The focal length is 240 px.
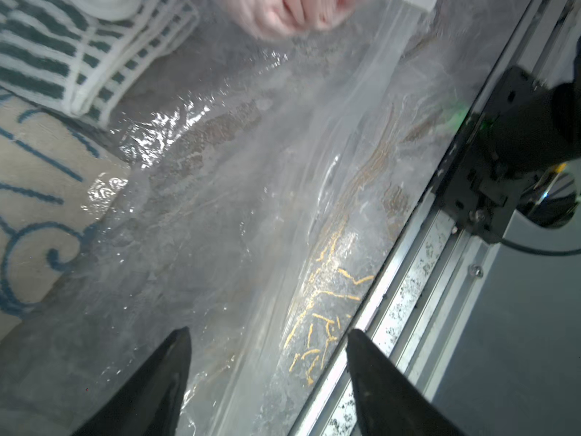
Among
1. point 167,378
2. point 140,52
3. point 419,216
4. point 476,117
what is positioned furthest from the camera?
point 476,117

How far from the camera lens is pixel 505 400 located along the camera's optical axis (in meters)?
0.245

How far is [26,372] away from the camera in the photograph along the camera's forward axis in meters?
0.165

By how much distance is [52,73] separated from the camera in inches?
6.10

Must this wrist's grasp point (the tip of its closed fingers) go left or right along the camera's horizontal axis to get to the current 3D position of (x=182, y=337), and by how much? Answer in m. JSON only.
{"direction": "left", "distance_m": 0.032}

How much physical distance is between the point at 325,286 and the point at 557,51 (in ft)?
1.362

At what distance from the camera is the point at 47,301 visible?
0.172m

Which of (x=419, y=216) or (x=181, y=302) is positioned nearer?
(x=181, y=302)

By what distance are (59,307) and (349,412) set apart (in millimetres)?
244

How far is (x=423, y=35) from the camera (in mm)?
291

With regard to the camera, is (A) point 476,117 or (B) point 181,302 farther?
(A) point 476,117

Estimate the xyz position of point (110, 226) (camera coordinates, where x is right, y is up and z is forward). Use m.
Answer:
(-0.149, -0.006, 0.189)

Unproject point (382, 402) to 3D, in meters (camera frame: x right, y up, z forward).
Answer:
(0.026, -0.049, 0.075)

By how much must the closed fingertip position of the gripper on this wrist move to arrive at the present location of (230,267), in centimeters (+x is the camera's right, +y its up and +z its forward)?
(-4.4, 0.7, 11.0)

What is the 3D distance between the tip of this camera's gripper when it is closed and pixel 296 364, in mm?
133

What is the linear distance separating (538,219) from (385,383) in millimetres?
317

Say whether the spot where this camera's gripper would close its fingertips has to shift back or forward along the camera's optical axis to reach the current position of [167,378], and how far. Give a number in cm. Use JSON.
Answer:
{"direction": "back", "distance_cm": 2.0}

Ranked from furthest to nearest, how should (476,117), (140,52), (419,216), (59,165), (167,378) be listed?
(476,117) > (419,216) > (140,52) > (59,165) > (167,378)

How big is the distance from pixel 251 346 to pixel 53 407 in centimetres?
14.5

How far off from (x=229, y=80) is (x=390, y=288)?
24.1 centimetres

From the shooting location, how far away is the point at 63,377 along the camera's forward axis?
17.0 centimetres

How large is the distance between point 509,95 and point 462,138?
0.081 meters

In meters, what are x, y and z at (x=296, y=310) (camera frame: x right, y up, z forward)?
(0.004, -0.074, 0.216)

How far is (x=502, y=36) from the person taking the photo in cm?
31.9

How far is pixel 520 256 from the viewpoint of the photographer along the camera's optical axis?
10.69 inches

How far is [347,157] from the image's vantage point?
0.810 feet

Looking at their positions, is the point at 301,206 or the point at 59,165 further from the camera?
the point at 301,206
